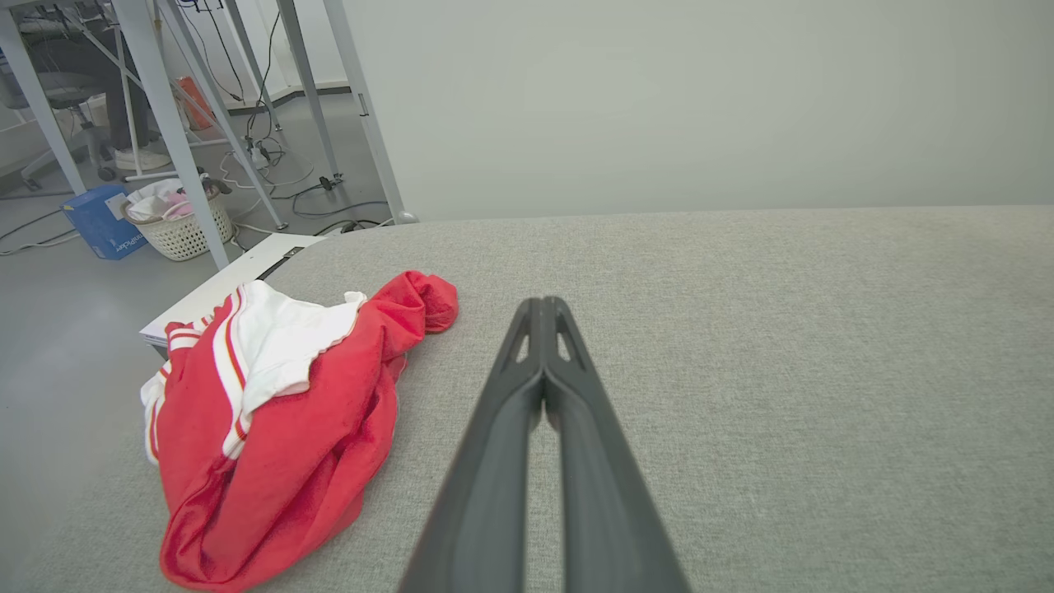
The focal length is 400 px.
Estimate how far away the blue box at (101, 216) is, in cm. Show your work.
Physical size ≈ 21.6 cm
Opposite edges: (89, 191), (122, 257)
Size in the image = √((122 - 89)² + (257 - 191)²) = 74 px
Distance from the camera = focal length × physical size / size in the image = 400 × 21.6 / 74 = 116.8 cm
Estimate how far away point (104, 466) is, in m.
0.265
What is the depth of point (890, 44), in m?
0.479
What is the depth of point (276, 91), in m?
2.567
